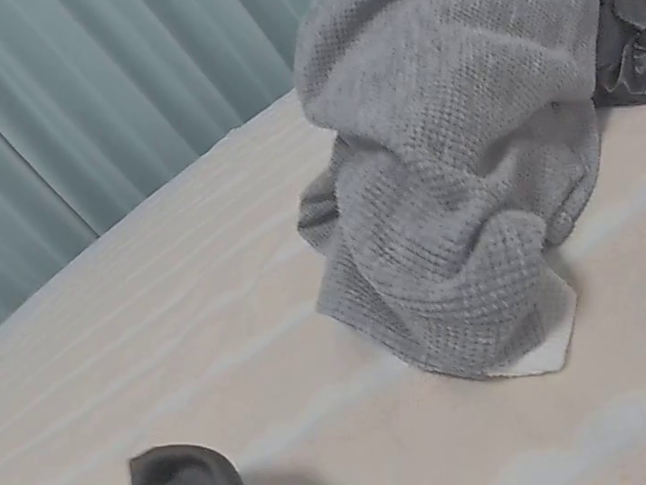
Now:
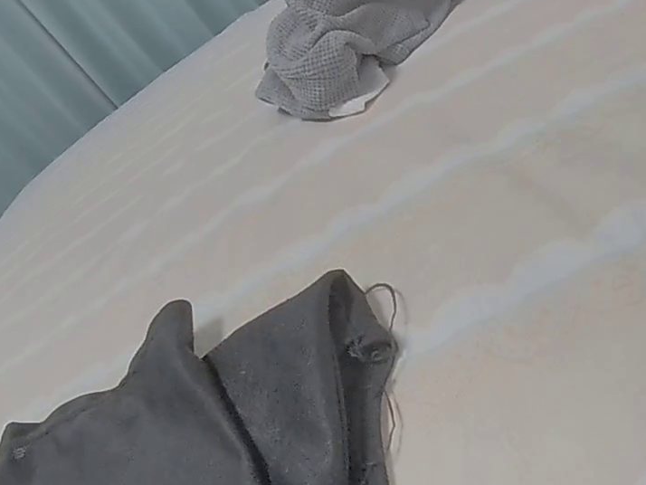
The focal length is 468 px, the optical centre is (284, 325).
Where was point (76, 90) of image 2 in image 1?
[56, 221]
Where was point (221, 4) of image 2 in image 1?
[204, 121]
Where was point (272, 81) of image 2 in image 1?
[357, 295]
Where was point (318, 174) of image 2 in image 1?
out of view
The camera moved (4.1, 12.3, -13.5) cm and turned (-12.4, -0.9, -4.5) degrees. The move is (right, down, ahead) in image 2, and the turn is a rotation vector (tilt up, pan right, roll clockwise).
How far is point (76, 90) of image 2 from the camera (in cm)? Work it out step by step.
Match in image 1: (56, 221)
Lens distortion: too large to triangulate
Depth: about 144.7 cm
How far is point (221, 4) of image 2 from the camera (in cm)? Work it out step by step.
Match in image 1: (204, 121)
Lens distortion: too large to triangulate
Depth: about 126.0 cm
